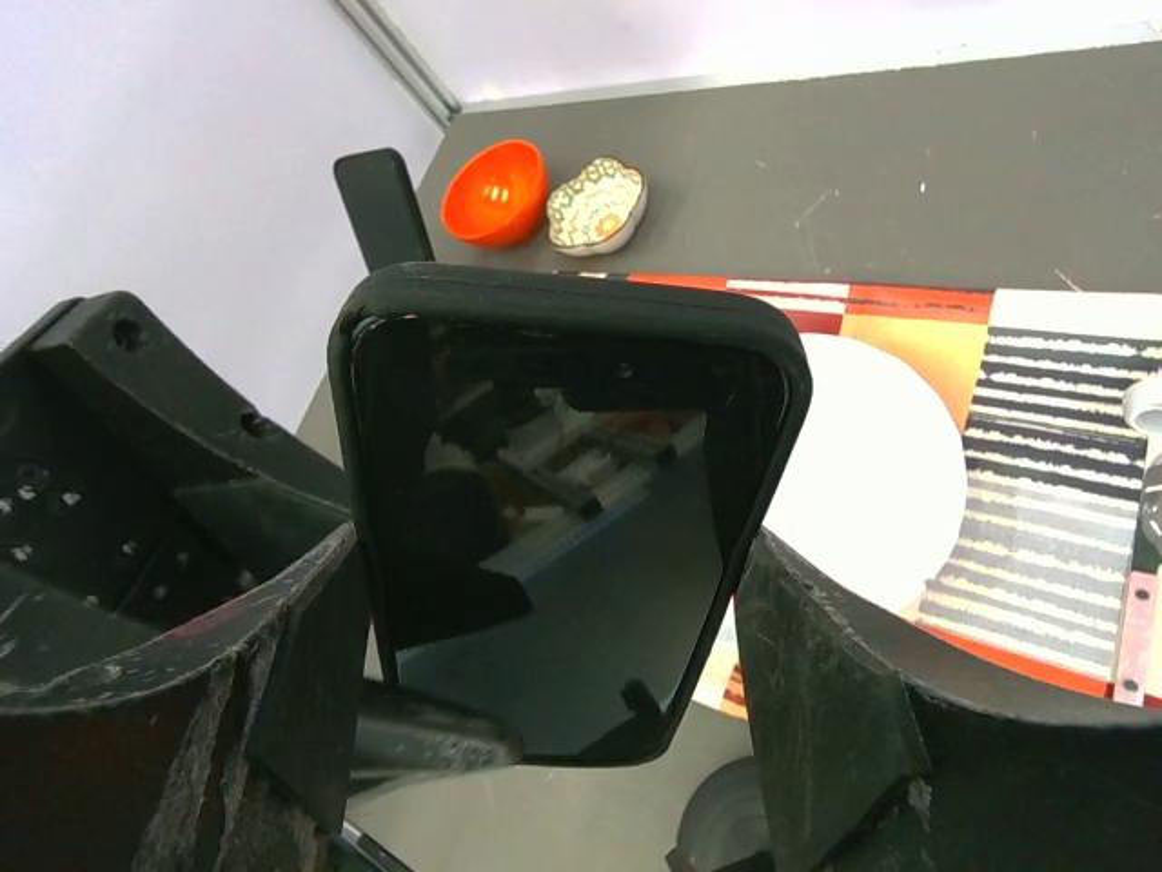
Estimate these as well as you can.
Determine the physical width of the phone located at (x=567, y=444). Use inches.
About 2.9 in
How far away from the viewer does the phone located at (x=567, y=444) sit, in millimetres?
About 118 mm
